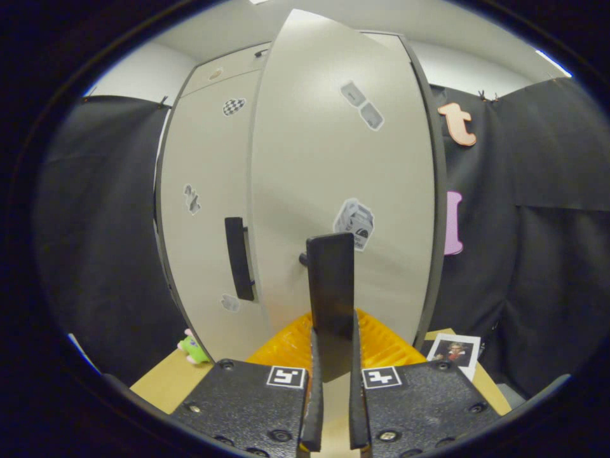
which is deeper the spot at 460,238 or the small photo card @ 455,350 The spot at 460,238
